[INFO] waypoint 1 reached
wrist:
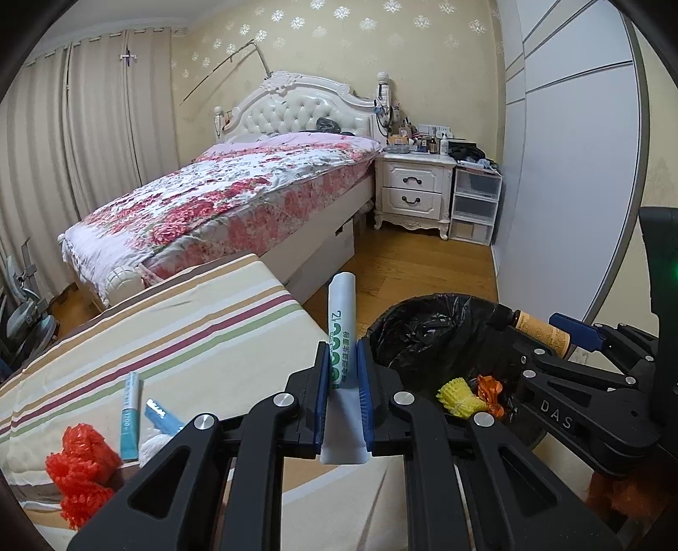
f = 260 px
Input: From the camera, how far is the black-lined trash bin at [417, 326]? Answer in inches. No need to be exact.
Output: 14
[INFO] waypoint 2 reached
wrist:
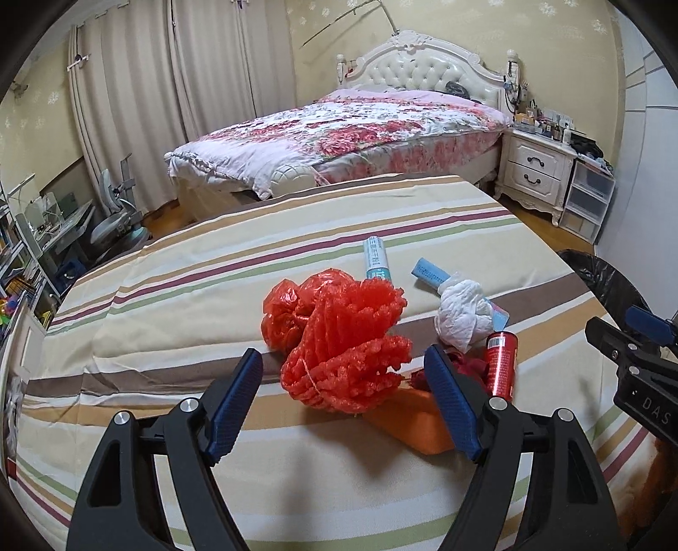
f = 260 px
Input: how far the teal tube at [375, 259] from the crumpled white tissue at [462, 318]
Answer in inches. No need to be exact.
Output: 4
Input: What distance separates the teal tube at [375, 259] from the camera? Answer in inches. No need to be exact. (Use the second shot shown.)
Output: 9
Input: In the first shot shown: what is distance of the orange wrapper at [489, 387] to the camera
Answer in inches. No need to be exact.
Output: 12
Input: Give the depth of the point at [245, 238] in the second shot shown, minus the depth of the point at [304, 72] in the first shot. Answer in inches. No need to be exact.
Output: -55
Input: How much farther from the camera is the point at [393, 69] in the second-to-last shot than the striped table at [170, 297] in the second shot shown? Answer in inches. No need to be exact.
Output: 49
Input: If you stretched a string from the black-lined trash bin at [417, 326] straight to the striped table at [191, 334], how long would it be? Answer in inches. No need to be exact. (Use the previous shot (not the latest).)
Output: 12
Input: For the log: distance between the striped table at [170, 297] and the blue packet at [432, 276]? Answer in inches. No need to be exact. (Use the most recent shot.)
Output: 10
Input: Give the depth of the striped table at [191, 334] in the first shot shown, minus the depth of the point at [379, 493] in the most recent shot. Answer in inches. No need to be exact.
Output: 5
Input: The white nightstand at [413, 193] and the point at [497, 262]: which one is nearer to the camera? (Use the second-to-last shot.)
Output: point at [497, 262]
